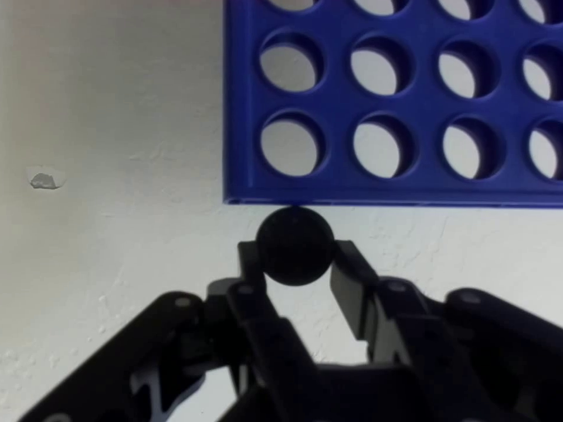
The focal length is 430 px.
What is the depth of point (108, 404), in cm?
8.5
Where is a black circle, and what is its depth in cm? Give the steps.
Location: (295, 233)
Endpoints: (258, 246), (332, 246)
Size in pixels = 332 - 258 = 74 px
True size ~ 2.8 cm
Distance = focal length * true size / size in pixels = 430 * 2.8 / 74 = 16.3 cm
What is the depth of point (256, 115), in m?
0.156
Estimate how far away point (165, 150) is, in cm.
24.7
